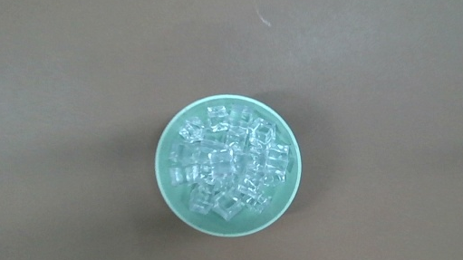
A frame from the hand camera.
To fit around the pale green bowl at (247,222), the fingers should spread 5 in.
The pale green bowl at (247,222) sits 14 in from the camera.
